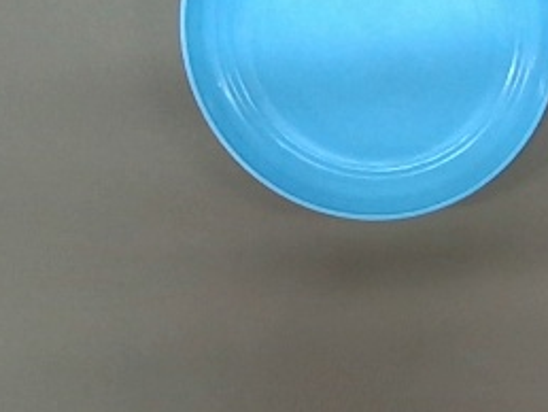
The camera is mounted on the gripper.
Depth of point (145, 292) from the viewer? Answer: In camera coordinates, point (145, 292) has a depth of 52.4cm.
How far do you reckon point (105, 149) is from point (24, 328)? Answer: The actual distance between point (105, 149) and point (24, 328) is close to 13.1cm.
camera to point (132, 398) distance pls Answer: From where the picture was taken, point (132, 398) is about 55.1cm away.
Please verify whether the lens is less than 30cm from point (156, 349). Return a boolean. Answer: False
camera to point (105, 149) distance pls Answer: The distance from the camera to point (105, 149) is 49.8cm.
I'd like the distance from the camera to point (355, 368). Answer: Along the camera's viewing axis, point (355, 368) is 52.1cm out.
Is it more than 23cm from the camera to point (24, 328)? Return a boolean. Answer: True
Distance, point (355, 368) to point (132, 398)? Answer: The vector from point (355, 368) to point (132, 398) has a length of 14.5cm.
